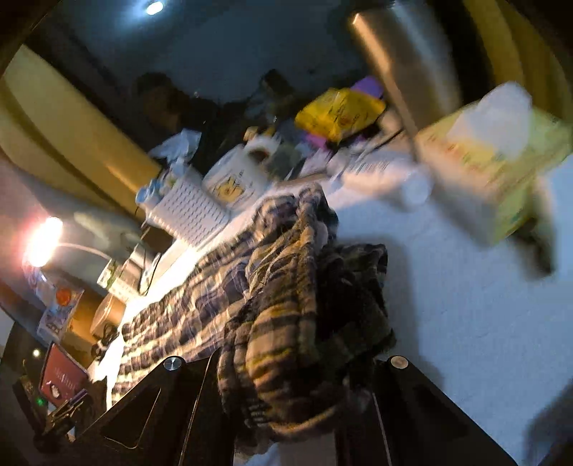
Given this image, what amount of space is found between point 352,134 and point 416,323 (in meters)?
0.243

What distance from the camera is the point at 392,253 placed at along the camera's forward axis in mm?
148

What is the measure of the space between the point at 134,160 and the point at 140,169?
0.076 feet

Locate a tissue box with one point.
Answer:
(494,165)

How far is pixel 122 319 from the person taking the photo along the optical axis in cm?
45.7

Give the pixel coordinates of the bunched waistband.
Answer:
(297,323)

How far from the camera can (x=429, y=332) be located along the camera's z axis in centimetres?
10.0

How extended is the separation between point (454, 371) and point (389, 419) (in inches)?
2.39

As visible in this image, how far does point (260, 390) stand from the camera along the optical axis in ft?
0.212

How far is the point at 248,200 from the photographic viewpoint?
1.160 feet

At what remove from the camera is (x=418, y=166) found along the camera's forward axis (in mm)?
138

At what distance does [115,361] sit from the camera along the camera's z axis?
0.338 metres

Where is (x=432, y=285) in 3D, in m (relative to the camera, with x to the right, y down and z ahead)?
(0.091, 0.025, 0.115)

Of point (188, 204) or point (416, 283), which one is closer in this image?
point (416, 283)

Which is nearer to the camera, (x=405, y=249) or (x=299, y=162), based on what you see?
(x=405, y=249)

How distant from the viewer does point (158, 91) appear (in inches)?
13.30

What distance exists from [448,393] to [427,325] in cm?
4.4

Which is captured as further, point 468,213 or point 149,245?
point 149,245

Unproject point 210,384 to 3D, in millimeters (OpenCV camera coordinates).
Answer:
(-29, 53, 70)
